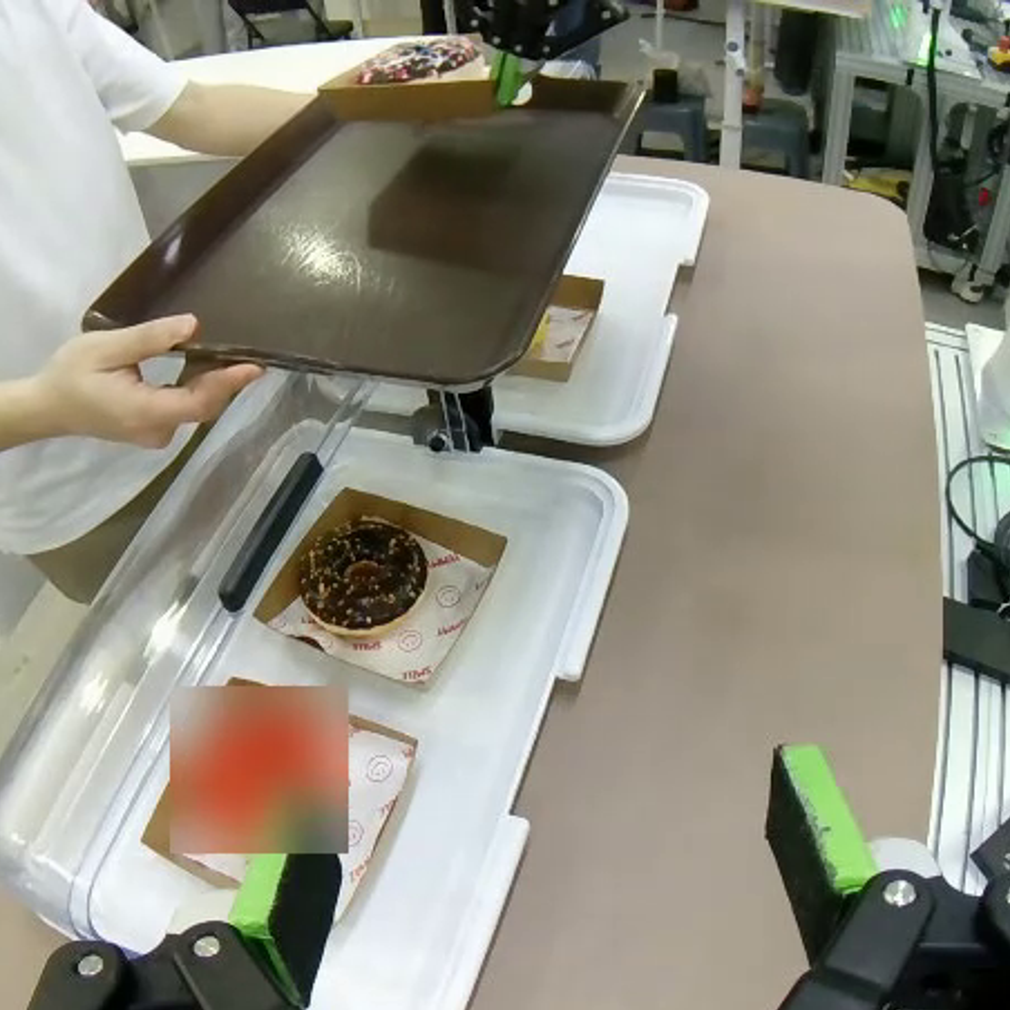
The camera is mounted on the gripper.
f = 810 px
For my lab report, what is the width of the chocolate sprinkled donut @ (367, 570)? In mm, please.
91 mm
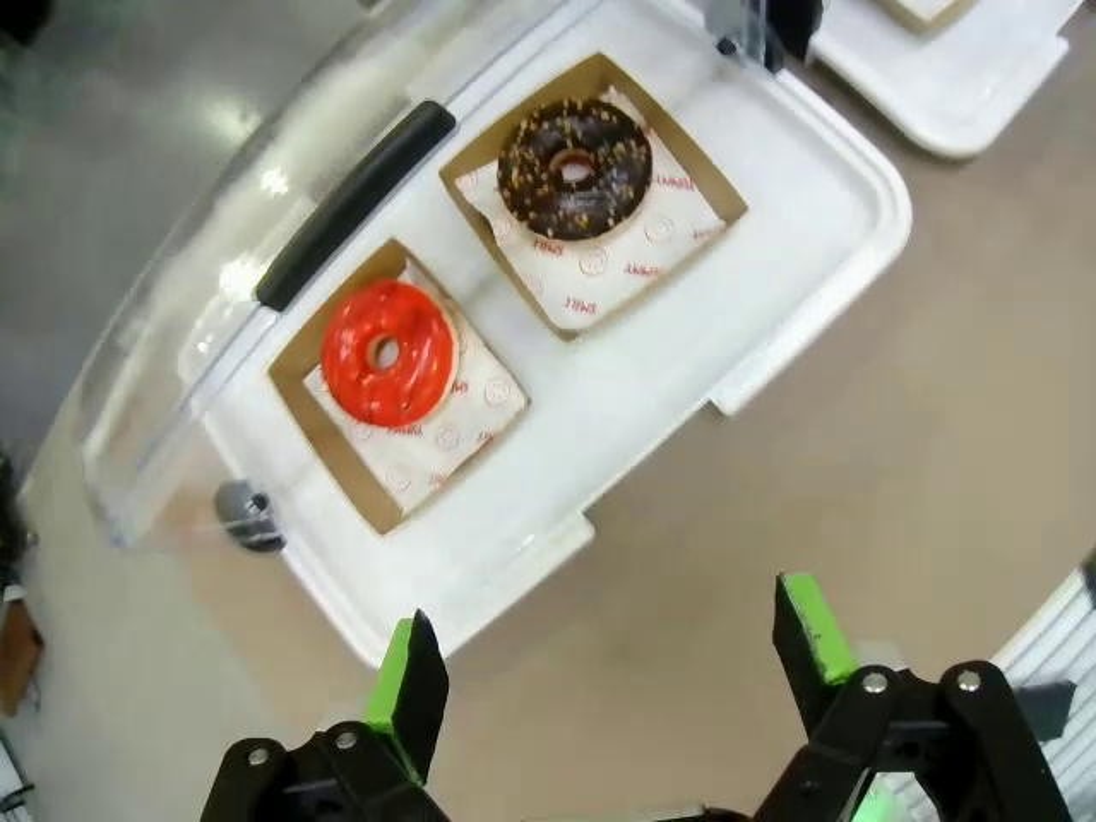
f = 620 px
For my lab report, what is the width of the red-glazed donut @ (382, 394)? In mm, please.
87 mm
